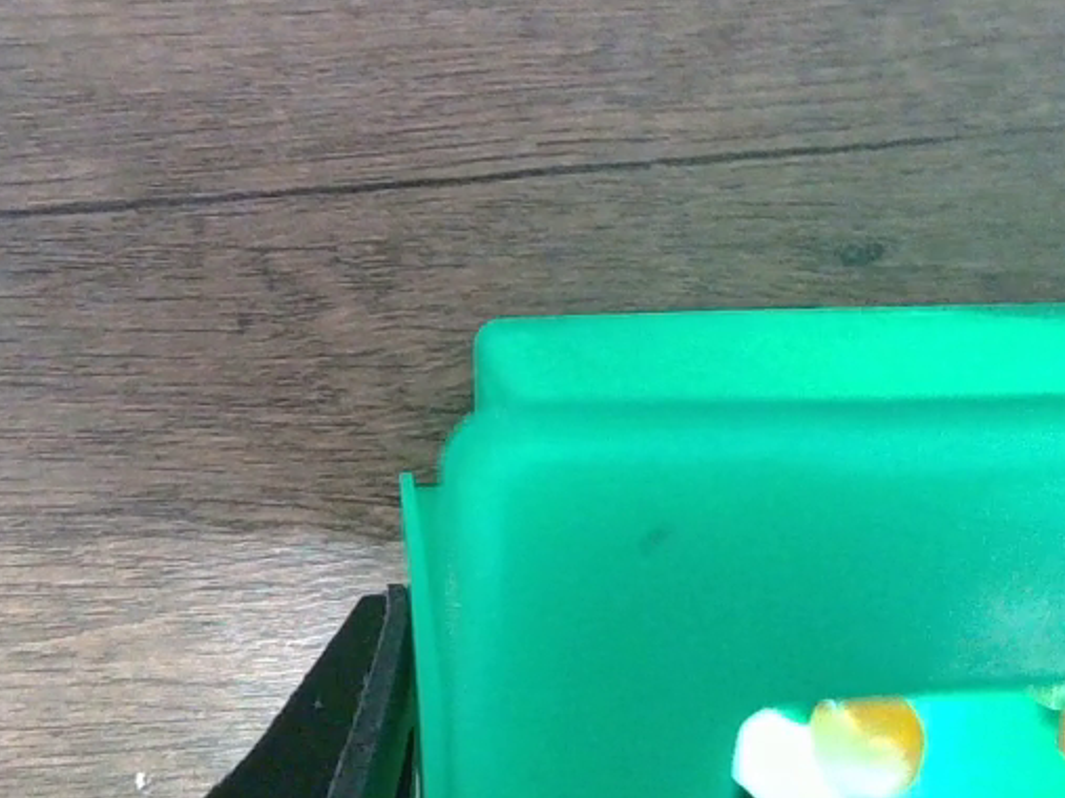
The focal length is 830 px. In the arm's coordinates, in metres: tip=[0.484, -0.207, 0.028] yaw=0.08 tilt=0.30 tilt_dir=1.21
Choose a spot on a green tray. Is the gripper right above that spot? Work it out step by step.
Green tray: pixel (694, 521)
Where the gripper would land: (459, 577)
Gap right in the image ≈ 0.009 m
Gap up in the image ≈ 0.029 m
Image right, in the arm's axes = (cos(yaw), sin(yaw)) = (cos(0.08), sin(0.08)) = (0.997, 0.080)
Image up, in the arm's axes = (-sin(yaw), cos(yaw)) = (-0.080, 0.997)
Move = gap right × image right + gap up × image up = 0.009 × (0.997, 0.080) + 0.029 × (-0.080, 0.997) = (0.007, 0.030) m
Target = tip + move = (0.484, -0.207) + (0.007, 0.030) = (0.491, -0.177) m
Distance to move = √(0.007² + 0.030²) = 0.031 m
Lined up (within 0.02 m)? 0.031 ≥ 0.02, so no
